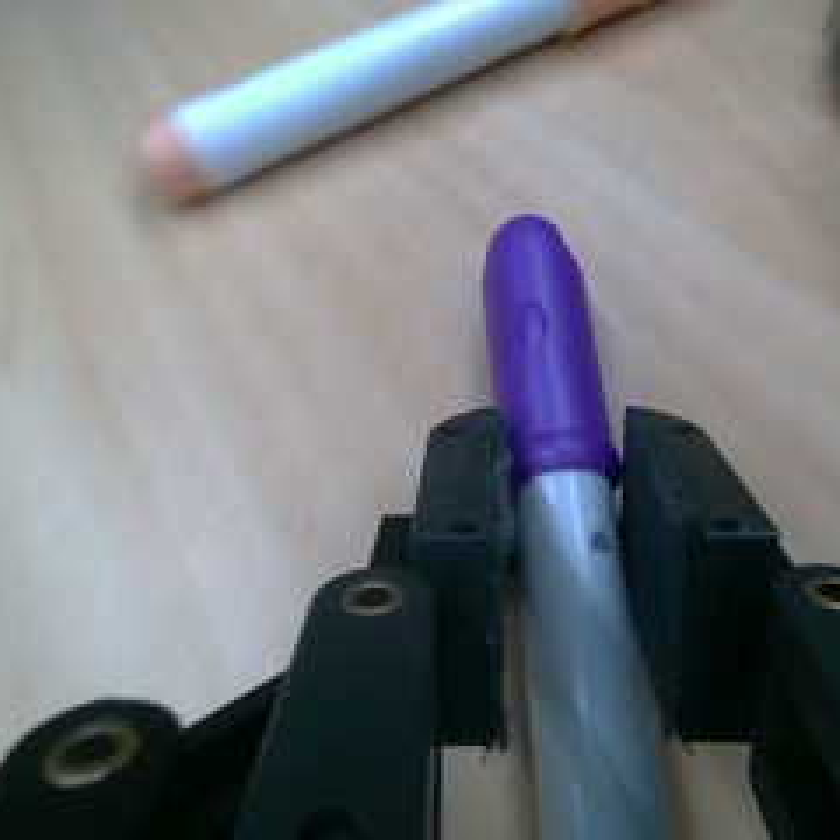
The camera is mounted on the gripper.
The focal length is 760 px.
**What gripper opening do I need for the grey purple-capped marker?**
0.013 metres

